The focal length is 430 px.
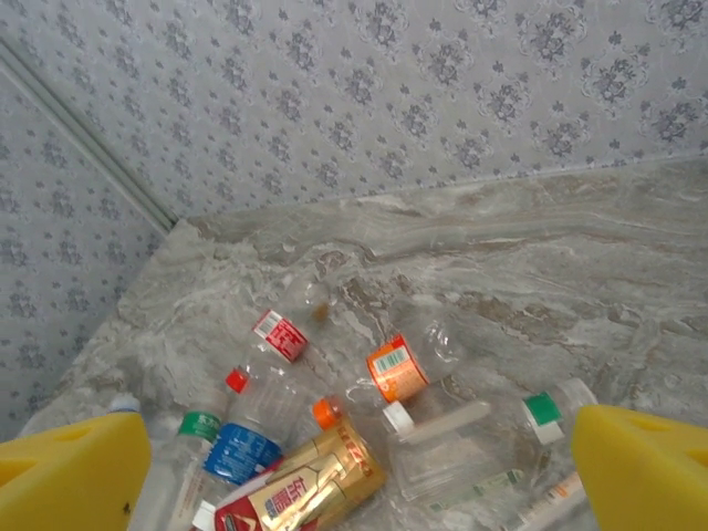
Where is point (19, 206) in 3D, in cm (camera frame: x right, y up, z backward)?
(-55.4, 9.8, -70.4)

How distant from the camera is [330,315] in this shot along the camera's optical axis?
1.786 ft

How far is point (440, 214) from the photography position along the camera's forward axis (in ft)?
1.925

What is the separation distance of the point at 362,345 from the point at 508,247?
20.4cm

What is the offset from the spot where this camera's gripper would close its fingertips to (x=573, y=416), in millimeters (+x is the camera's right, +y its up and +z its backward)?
(161, -76, -225)

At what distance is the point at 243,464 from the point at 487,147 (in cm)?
47.7

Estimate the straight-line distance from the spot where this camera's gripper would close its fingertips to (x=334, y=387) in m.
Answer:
0.388

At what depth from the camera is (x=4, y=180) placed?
68.9 cm

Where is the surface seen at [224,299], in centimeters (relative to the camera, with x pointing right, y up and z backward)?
(-20.0, -5.1, -65.6)

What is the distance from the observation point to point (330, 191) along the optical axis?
734 mm

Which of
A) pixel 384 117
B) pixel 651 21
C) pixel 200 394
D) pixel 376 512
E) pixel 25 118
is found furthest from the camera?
pixel 25 118

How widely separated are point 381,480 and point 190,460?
0.665 feet

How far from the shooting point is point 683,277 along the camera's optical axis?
0.396m

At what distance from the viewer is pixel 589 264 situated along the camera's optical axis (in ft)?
1.457

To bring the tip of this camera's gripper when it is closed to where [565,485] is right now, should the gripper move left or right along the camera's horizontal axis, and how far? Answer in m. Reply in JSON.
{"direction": "right", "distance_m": 0.142}

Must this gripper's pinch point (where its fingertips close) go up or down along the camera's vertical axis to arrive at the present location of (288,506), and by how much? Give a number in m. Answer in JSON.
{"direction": "down", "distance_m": 0.154}

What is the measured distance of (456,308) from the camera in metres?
0.476

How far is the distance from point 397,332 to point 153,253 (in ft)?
2.149

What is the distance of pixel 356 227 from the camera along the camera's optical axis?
2.109 ft

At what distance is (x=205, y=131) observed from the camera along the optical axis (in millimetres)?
712

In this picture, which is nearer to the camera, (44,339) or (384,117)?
(384,117)

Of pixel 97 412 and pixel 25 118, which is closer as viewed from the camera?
pixel 97 412

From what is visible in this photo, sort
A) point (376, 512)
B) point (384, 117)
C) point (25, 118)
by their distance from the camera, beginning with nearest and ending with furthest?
point (376, 512) → point (384, 117) → point (25, 118)

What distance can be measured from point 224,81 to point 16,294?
487 mm

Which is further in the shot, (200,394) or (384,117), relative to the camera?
(384,117)

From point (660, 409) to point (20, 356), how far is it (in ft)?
2.849

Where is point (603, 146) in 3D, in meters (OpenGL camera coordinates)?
(0.305, 0.147, -0.527)
